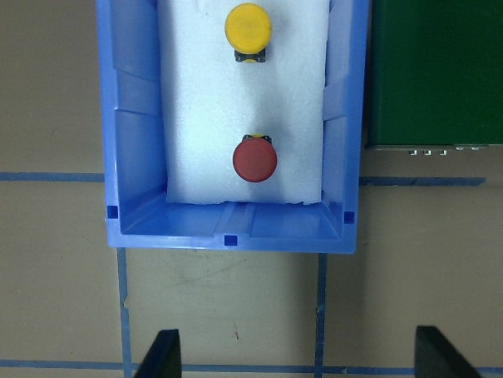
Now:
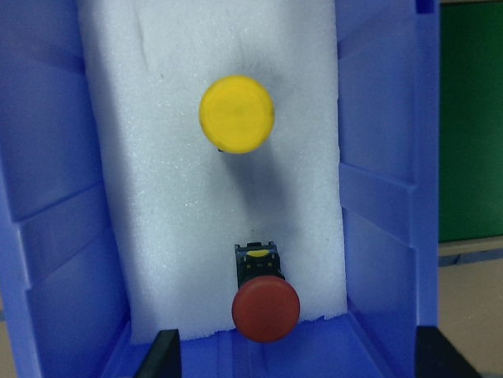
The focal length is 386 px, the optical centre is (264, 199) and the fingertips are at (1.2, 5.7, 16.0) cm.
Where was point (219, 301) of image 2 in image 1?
[229, 179]
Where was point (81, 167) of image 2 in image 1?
[148, 67]
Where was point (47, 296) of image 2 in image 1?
[124, 124]
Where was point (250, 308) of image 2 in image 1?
[244, 156]
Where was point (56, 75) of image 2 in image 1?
[140, 4]
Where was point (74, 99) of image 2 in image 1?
[148, 22]
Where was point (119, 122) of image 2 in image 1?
[175, 43]
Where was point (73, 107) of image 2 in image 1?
[148, 27]
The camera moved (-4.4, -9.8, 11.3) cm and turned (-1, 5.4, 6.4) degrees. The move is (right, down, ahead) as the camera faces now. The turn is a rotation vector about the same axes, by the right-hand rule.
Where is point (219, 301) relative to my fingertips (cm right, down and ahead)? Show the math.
Same point in image 1: (229, 179)
Lens distortion: small
Corrected for the turn = (229, 179) rotated by (1, -5.4, -6.4) degrees = (189, 178)
Parallax in y = 178 − 301 = -123 px
Pixels from centre = 178 − 199 = -21 px
Depth = (focal length × move down − pixels from centre × move ahead) / parallax = (386 × (-9.8) − (-21) × 11.3) / (-123) = (-3782.8 − (-237.3)) / (-123) = -3545.5 / (-123) = 28.8 cm
Right of the camera = (x − centre x) × depth / focal length = (219 − 264) × 28.8 / 386 = -3.4 cm
Down from the camera = (y − centre y) × depth / focal length = (301 − 199) × 28.8 / 386 = 7.6 cm
From the fingertips = (right, down, depth) − fingertips = (-3.4, 7.6, 28.8) − (1.2, 5.7, 16.0) = (-4.6, 1.9, 12.8) cm
If I closed now, would that point be between the fingertips? no
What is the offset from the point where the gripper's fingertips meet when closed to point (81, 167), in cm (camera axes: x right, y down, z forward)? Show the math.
Same point in image 1: (148, 67)
Lens distortion: small
Corrected for the turn = (148, 67) rotated by (1, -5.4, -6.4) degrees = (91, 71)
Parallax in y = 71 − 167 = -96 px
Pixels from centre = 71 − 199 = -128 px
Depth = (focal length × move down − pixels from centre × move ahead) / parallax = (386 × (-9.8) − (-128) × 11.3) / (-96) = (-3782.8 − (-1446.4)) / (-96) = -2336.4 / (-96) = 24.3 cm
Right of the camera = (x − centre x) × depth / focal length = (81 − 264) × 24.3 / 386 = -11.5 cm
Down from the camera = (y − centre y) × depth / focal length = (167 − 199) × 24.3 / 386 = -2.0 cm
From the fingertips = (right, down, depth) − fingertips = (-11.5, -2.0, 24.3) − (1.2, 5.7, 16.0) = (-12.7, -7.7, 8.3) cm
If I closed now, would that point be between the fingertips? no
